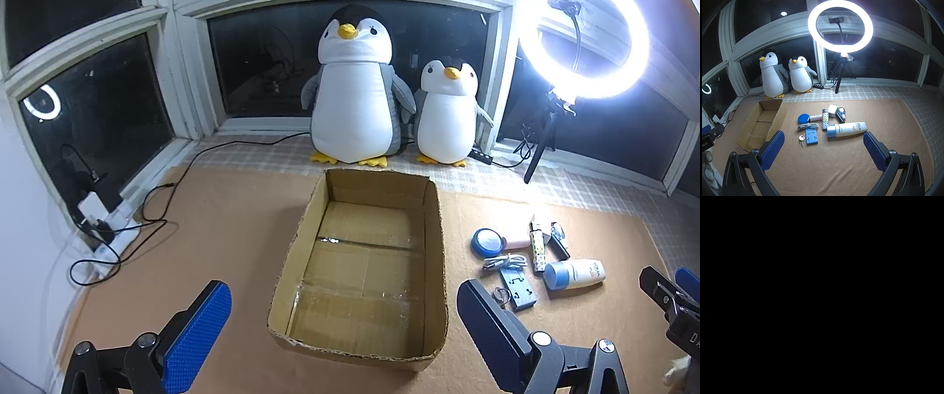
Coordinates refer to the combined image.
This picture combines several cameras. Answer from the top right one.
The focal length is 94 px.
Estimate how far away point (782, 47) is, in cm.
46.3
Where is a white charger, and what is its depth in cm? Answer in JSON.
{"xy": [833, 111], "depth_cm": 37.5}
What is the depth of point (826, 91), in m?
0.534
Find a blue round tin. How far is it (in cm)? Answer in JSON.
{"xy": [804, 118], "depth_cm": 37.0}
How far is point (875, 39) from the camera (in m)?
0.398
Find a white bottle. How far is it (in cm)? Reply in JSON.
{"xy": [847, 129], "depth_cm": 29.8}
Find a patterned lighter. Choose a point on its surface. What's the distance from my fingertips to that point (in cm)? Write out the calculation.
Where the fingertips would meet: pixel (824, 130), depth ~ 12.9 cm
Patterned lighter: pixel (825, 120), depth ~ 34.6 cm
Forward = object depth - fingertip depth = 34.6 - 12.9 = 21.7 cm
Right of the fingertips ~ 0.5 cm
Down from the fingertips ~ 2.4 cm
Total distance = sqrt(forward**2 + right**2 + down**2) = sqrt(21.7**2 + 0.5**2 + 2.4**2) = 21.8 cm
